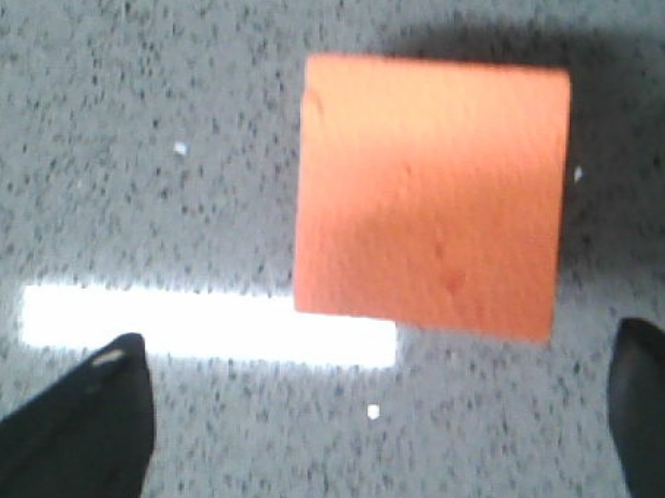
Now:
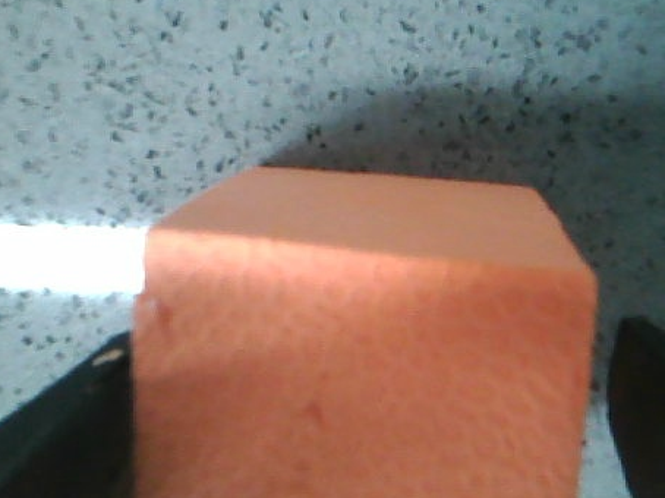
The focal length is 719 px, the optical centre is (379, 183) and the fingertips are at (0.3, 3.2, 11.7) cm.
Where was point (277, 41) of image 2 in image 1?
out of view
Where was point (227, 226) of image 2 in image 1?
[357, 57]
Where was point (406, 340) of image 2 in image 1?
[459, 122]
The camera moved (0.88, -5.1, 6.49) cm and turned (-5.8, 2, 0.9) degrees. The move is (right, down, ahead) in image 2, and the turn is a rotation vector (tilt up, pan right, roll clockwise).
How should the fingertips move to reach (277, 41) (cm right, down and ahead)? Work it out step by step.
Same point in image 1: out of view, so can't triangulate
Estimated depth ≈ 15.2 cm
Right of the camera = (x - centre x) * depth / focal length = (277 - 379) * 15.2 / 719 = -2.2 cm
Down from the camera = (y - centre y) * depth / focal length = (41 - 183) * 15.2 / 719 = -3.0 cm
From the fingertips = (right, down, depth) - fingertips = (-2.2, -3.0, 15.2) - (0.3, 3.2, 11.7) = (-2.5, -6.2, 3.5) cm
Between the fingers? no
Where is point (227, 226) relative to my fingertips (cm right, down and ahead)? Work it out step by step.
Same point in image 1: (357, 57)
Lens distortion: small
Corrected for the turn = (357, 57) rotated by (5.8, -2, -0.9) degrees = (328, -19)
Disparity in y = -19 - 226 = -245 px
Pixels from centre = -19 - 183 = -202 px
Depth = (focal length * move down - pixels from centre * move ahead) / disparity = (719 * (-5.1) - (-202) * 6.49) / (-245) = (-3666.9 - (-1310.98)) / (-245) = -2355.92 / (-245) = 9.6 cm
Right of the camera = (x - centre x) * depth / focal length = (227 - 379) * 9.6 / 719 = -2.0 cm
Down from the camera = (y - centre y) * depth / focal length = (226 - 183) * 9.6 / 719 = 0.6 cm
From the fingertips = (right, down, depth) - fingertips = (-2.0, 0.6, 9.6) - (0.3, 3.2, 11.7) = (-2.3, -2.6, -2.1) cm
Between the fingers? no
